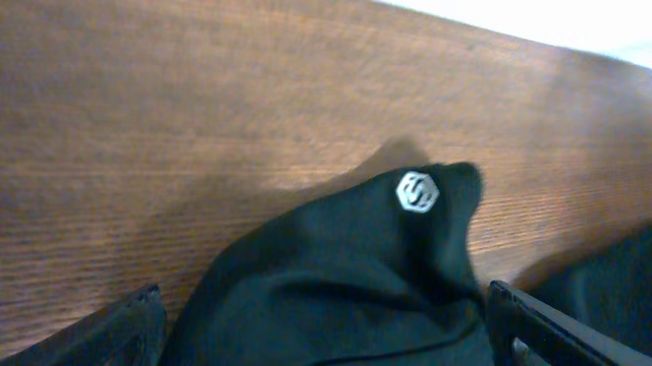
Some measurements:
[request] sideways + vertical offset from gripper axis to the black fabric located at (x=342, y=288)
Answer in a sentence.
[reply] Go 7 mm right and 25 mm down.
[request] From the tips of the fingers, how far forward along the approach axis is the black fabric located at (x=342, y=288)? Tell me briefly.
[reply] 31 mm or so.
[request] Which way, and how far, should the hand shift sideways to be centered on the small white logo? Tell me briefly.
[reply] Best guess: 43 mm right.
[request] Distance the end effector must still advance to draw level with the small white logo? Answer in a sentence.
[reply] The small white logo is 64 mm ahead.
